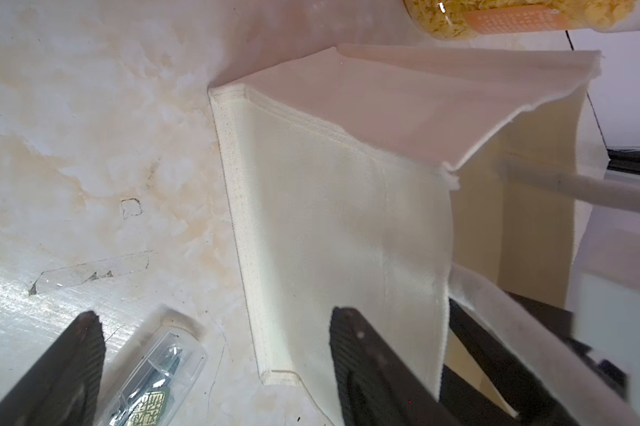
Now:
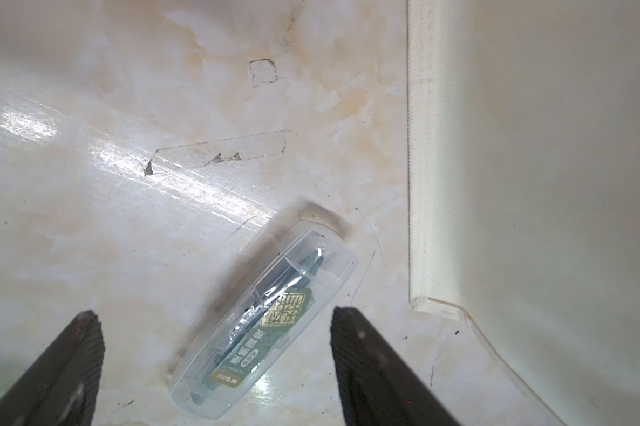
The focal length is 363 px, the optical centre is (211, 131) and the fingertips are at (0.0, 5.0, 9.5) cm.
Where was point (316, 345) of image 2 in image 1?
out of view
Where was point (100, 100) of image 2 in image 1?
out of view
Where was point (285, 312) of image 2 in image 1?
[147, 413]
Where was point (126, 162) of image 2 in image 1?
[13, 284]
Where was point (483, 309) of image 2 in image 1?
[309, 376]
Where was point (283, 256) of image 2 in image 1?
[146, 359]
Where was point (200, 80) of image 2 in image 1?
[82, 215]
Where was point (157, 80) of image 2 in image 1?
[47, 216]
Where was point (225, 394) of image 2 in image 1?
out of view
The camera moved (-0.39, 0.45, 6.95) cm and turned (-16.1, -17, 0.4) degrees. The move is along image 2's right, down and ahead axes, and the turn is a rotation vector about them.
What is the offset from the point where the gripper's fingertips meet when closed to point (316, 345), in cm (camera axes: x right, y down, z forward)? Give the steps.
Match in image 1: out of view, so can't triangulate
Depth ≈ 24.0 cm
Right of the camera ≈ 6.9 cm
Down from the camera ≈ 13.3 cm
From the fingertips = (right, down, depth) − fingertips = (6.9, 13.3, 24.0) − (0.0, 5.0, 9.5) = (6.9, 8.3, 14.5) cm
Would the fingertips close on that exact spot? no
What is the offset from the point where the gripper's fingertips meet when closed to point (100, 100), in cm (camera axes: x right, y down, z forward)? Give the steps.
Match in image 1: out of view, so can't triangulate
Depth ≈ 14.8 cm
Right of the camera = (x − centre x) × depth / focal length = (100 − 211) × 14.8 / 363 = -4.5 cm
Down from the camera = (y − centre y) × depth / focal length = (100 − 131) × 14.8 / 363 = -1.3 cm
From the fingertips = (right, down, depth) − fingertips = (-4.5, -1.3, 14.8) − (0.0, 5.0, 9.5) = (-4.5, -6.3, 5.3) cm
Would the fingertips close on that exact spot? no
